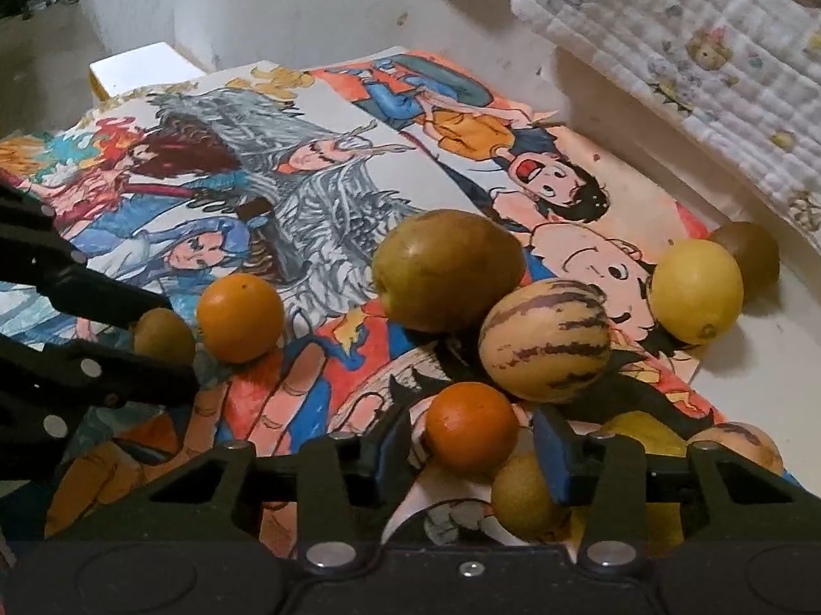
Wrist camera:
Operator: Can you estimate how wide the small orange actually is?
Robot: 3.4 cm
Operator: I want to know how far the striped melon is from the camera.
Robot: 16.7 cm
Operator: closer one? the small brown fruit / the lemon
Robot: the small brown fruit
